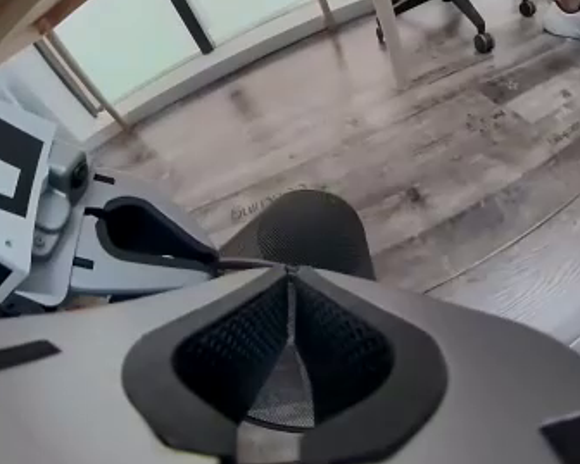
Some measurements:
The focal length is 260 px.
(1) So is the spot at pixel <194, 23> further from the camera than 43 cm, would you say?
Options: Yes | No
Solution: Yes
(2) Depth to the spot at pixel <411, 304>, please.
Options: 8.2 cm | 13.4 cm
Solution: 8.2 cm
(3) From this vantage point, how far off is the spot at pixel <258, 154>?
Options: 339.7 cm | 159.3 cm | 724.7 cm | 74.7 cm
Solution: 74.7 cm
